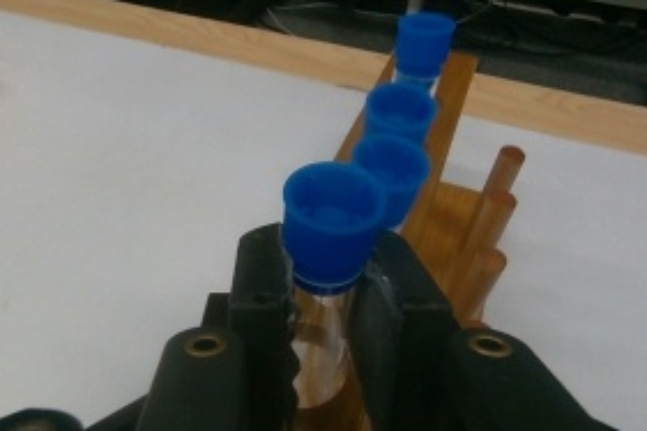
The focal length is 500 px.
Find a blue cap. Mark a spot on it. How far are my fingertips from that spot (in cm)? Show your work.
Where the fingertips would meet: pixel (307, 270), depth ≈ 11.2 cm
Blue cap: pixel (332, 190), depth ≈ 8.2 cm
Ahead = object depth - fingertip depth = 8.2 - 11.2 = -3.0 cm
Right of the fingertips ≈ 0.2 cm
Down from the fingertips ≈ -1.5 cm
Straight-line distance = sqrt(ahead^2 + right^2 + down^2) = sqrt((-3.0)^2 + 0.2^2 + (-1.5)^2) = 3.4 cm
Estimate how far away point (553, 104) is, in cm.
37.4
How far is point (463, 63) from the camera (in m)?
0.21
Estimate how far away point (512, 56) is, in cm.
162.8
